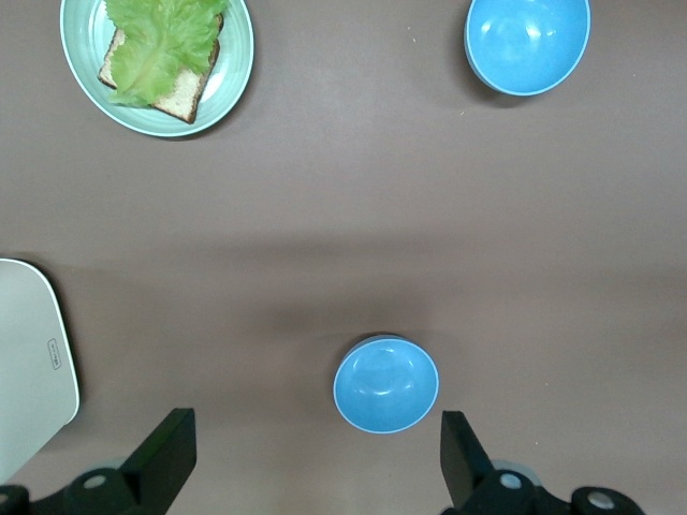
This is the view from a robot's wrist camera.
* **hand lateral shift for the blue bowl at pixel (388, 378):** 2.6in right
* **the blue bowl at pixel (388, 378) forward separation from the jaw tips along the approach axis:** 15.4in
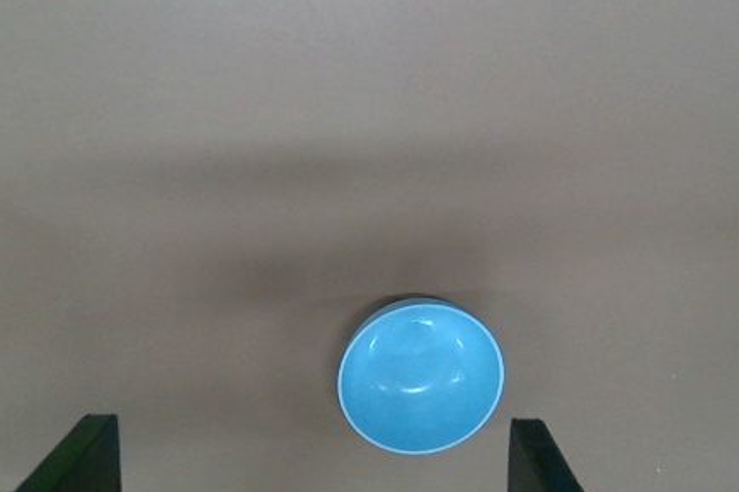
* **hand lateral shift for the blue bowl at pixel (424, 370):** 2.6in right
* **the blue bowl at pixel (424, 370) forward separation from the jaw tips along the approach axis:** 15.6in
